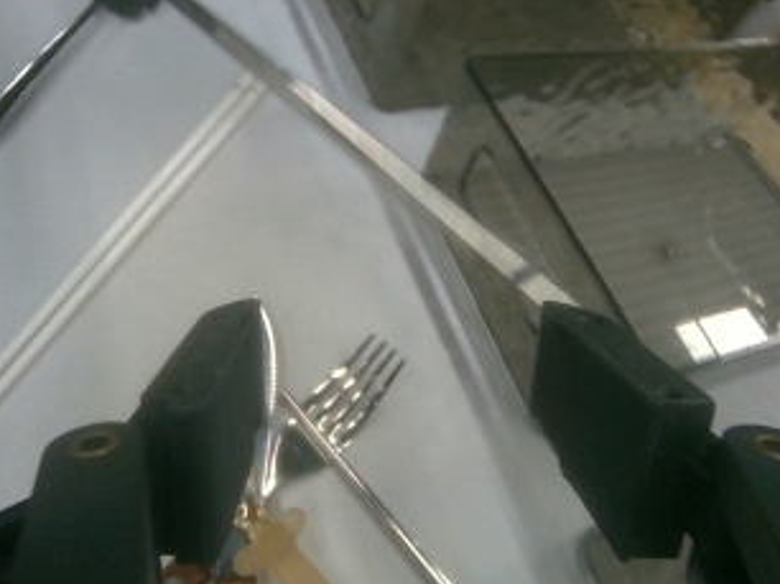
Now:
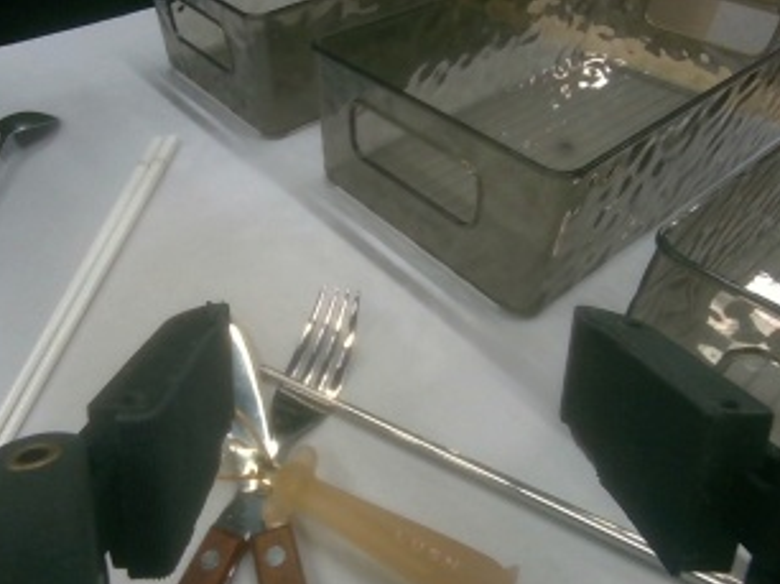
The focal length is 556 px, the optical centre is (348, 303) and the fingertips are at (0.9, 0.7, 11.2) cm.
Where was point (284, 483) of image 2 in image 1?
[265, 540]
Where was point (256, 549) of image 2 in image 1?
out of view
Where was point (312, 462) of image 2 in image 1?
[298, 528]
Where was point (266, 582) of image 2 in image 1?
out of view
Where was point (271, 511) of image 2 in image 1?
[243, 560]
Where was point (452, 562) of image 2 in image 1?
out of view
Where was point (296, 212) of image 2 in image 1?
[373, 215]
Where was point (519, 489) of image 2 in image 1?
out of view
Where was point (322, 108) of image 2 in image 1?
[447, 100]
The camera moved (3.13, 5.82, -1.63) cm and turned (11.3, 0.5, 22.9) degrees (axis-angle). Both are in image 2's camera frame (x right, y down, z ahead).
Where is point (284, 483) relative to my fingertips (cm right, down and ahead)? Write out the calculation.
Same point in image 1: (265, 540)
Lens distortion: small
With the camera's turn undone = (265, 540) rotated by (-11.3, -0.5, -22.9) degrees = (384, 698)
Shift in y = 698 − 483 = 215 px
Pixels from centre = 698 − 303 = 395 px
Depth = (focal length × move down − pixels from centre × move ahead) ÷ shift = (556 × 5.82 − 395 × (-1.63)) ÷ 215 = (3235.92 − (-643.85)) ÷ 215 = 3879.77 ÷ 215 = 18.0 cm
Right of the camera = (x − centre x) × depth ÷ focal length = (284 − 348) × 18.0 ÷ 556 = -2.1 cm
Down from the camera = (y − centre y) × depth ÷ focal length = (483 − 303) × 18.0 ÷ 556 = 5.8 cm
From the fingertips = (right, down, depth) − fingertips = (-2.1, 5.8, 18.0) − (0.9, 0.7, 11.2) = (-3.0, 5.1, 6.8) cm
Between the fingers? no
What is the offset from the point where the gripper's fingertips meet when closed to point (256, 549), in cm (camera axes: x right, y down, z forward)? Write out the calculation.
Same point in image 1: out of view, so can't triangulate
Estimated depth ≈ 16.9 cm
Right of the camera = (x − centre x) × depth ÷ focal length = (256 − 348) × 16.9 ÷ 556 = -2.8 cm
Down from the camera = (y − centre y) × depth ÷ focal length = (549 − 303) × 16.9 ÷ 556 = 7.5 cm
From the fingertips = (right, down, depth) − fingertips = (-2.8, 7.5, 16.9) − (0.9, 0.7, 11.2) = (-3.7, 6.8, 5.7) cm
Between the fingers? no
